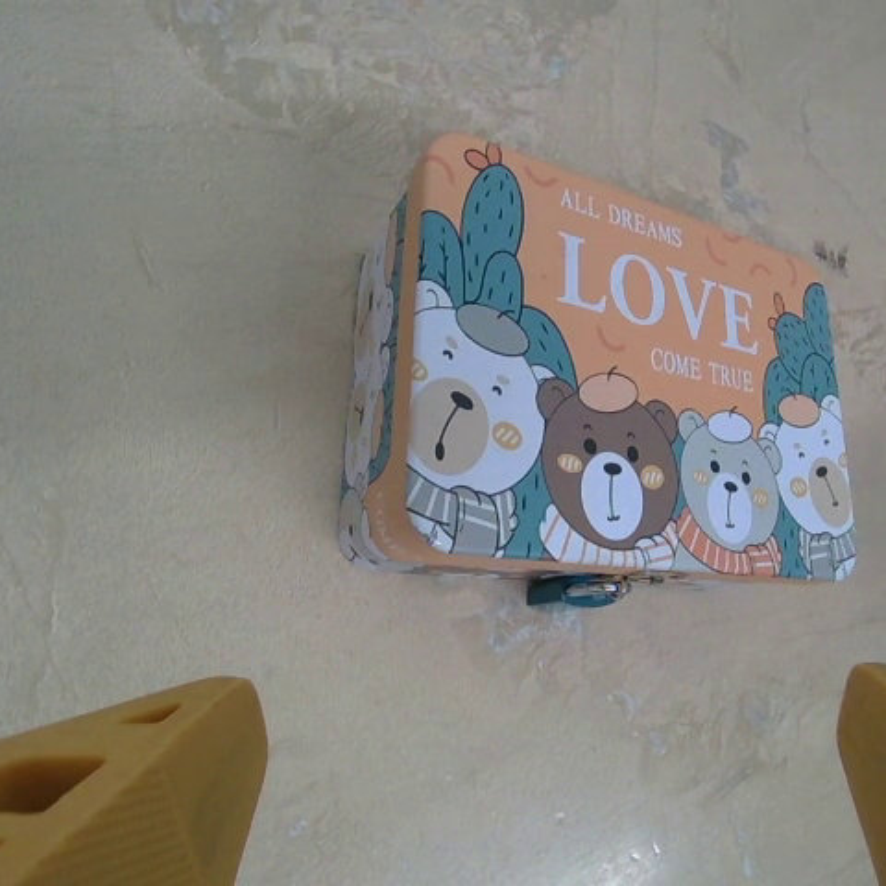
> Which lateral direction increases the gripper's distance from the box at (597, 379)?
left
> For lining up with the bear drawing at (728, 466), which lateral direction is correct for the gripper?
right
